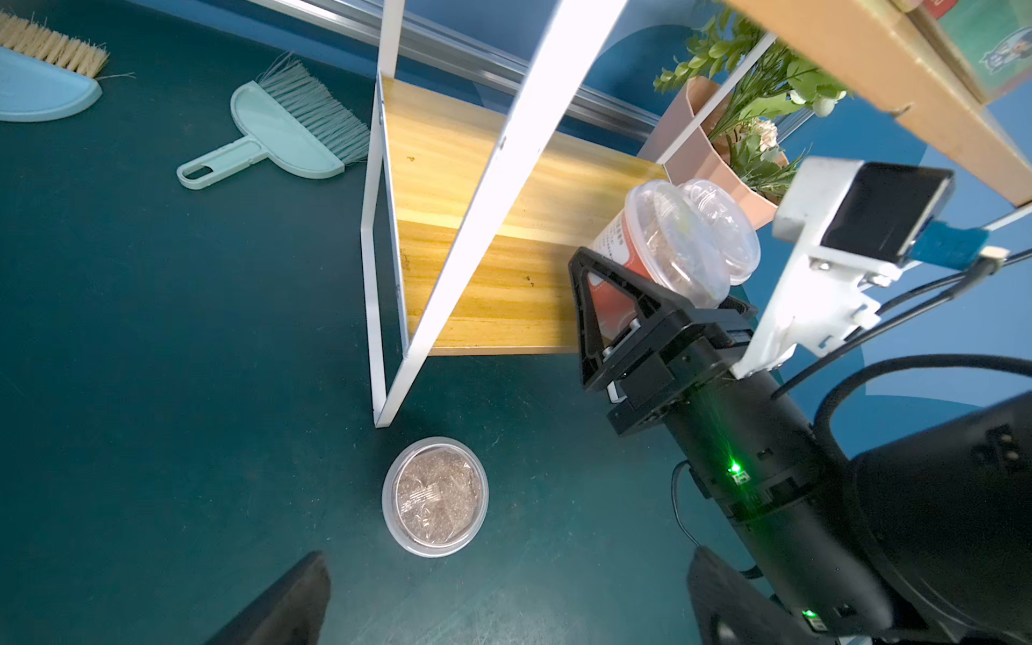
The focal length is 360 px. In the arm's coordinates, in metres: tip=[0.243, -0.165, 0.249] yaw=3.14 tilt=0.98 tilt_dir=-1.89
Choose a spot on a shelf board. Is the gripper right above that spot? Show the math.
Shelf board: pixel (861, 38)
Spot straight below the gripper: (393, 539)
Error right in the picture ≈ 0.051 m
Error up in the picture ≈ 0.103 m
Picture right, in the arm's axes = (cos(yaw), sin(yaw)) = (cos(3.14), sin(3.14)) = (-1.000, 0.002)
Picture up, in the arm's axes = (-sin(yaw), cos(yaw)) = (-0.002, -1.000)
Move = error right × picture right + error up × picture up = 0.051 × (-1.000, 0.002) + 0.103 × (-0.002, -1.000) = (-0.051, -0.103) m
New position = tip + move = (0.243, -0.165) + (-0.051, -0.103) = (0.192, -0.268) m
Distance to move = √((-0.051)² + (-0.103)²) = 0.115 m
Lined up (within 0.02 m)? 0.115 ≥ 0.02, so no
